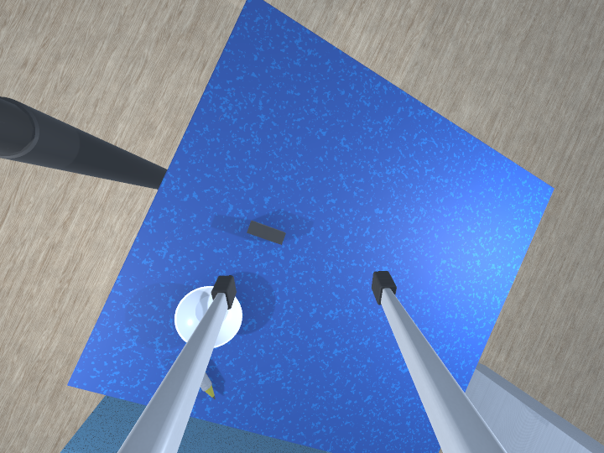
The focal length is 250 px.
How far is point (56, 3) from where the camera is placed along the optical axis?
3.404 ft

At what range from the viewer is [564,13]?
1535mm

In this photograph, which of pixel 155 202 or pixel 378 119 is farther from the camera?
pixel 378 119

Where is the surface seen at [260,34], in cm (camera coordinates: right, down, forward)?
(-7.5, -34.4, 44.2)

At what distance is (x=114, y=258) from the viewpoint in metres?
1.148

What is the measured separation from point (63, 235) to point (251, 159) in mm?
1182

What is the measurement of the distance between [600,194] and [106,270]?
305.4cm

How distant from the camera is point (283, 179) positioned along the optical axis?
1.536 feet

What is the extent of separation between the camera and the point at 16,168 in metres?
1.051

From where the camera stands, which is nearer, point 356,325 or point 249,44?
point 249,44

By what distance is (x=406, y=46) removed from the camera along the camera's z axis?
1351 millimetres

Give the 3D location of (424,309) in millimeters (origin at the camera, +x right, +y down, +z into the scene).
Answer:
(272, 184, 548)

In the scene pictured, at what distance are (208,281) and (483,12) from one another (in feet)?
6.772

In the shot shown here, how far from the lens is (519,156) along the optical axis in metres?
1.547

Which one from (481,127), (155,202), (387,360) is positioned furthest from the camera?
(481,127)

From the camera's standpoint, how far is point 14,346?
109.6 centimetres

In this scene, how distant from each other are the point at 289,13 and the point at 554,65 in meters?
1.681
